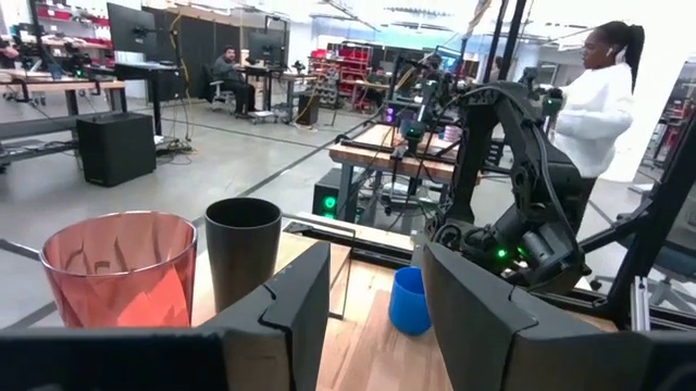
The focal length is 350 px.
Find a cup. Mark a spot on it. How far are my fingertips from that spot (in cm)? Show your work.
Where the fingertips would meet: at (382, 259), depth ~ 11.0 cm
Cup: at (243, 218), depth ~ 39.9 cm
Ahead = object depth - fingertip depth = 39.9 - 11.0 = 28.9 cm
Right of the fingertips ~ -13.2 cm
Down from the fingertips ~ 0.4 cm
Straight-line distance = sqrt(ahead**2 + right**2 + down**2) = sqrt(28.9**2 + (-13.2)**2 + 0.4**2) = 31.8 cm
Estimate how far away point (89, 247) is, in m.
0.252
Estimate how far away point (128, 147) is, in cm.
311.8
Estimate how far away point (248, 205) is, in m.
0.401
